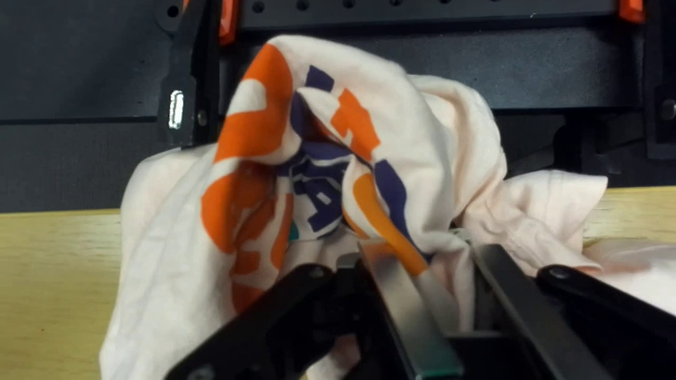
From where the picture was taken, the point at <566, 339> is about 8.0 centimetres away.
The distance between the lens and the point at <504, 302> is 9.3 centimetres.
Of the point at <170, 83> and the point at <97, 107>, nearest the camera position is the point at <170, 83>.
